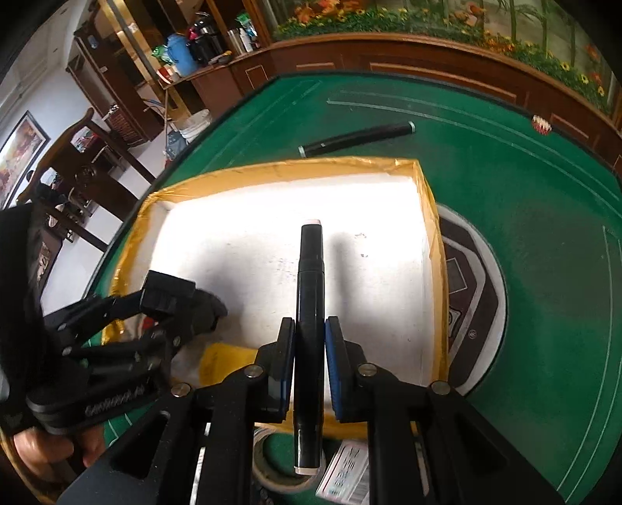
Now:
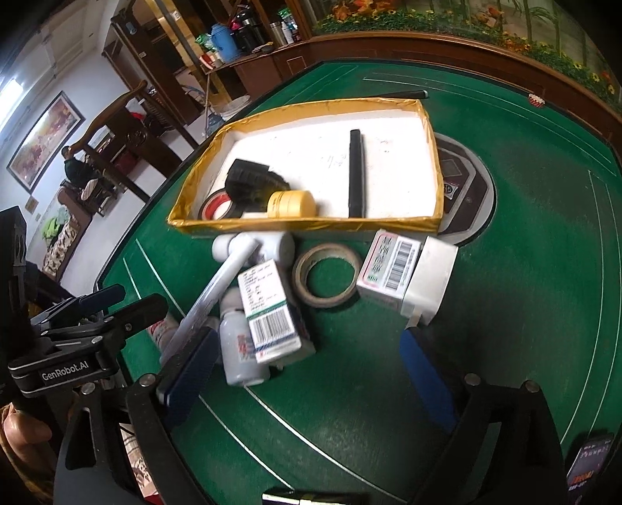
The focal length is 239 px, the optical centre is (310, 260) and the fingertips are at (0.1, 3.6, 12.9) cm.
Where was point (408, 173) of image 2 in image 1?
[396, 301]
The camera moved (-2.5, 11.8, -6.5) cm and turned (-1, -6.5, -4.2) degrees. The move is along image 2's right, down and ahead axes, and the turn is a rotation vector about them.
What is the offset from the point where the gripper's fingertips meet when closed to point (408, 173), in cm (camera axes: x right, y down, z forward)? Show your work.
In image 1: (396, 301)
Lens distortion: too large to triangulate
Estimated depth ≈ 21.6 cm
Right of the camera ≈ 10.0 cm
Down from the camera ≈ -8.9 cm
Offset = (right, down, depth) - fingertips = (10.0, -8.9, 21.6) - (0.1, 3.6, 12.9) = (9.9, -12.5, 8.7) cm
Would closing now pinch that exact spot? no
